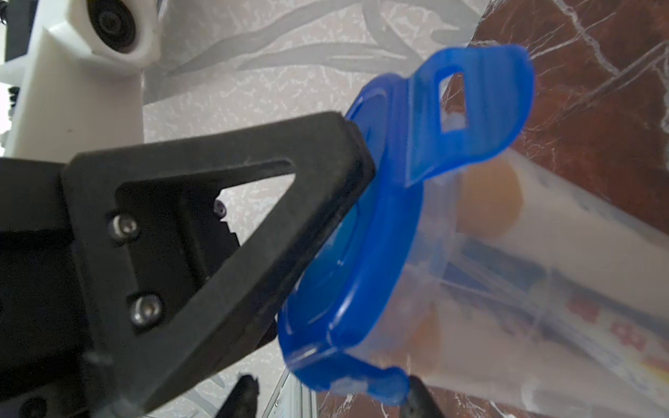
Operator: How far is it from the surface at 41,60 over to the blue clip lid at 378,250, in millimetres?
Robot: 122 millimetres.
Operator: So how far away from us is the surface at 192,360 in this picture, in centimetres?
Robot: 8.6 centimetres.
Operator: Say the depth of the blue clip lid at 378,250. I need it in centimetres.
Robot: 8.2 centimetres.
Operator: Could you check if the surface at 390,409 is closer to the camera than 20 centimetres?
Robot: Nope.
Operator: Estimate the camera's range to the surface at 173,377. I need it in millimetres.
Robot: 85 millimetres.
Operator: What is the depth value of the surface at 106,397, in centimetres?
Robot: 8.8 centimetres.
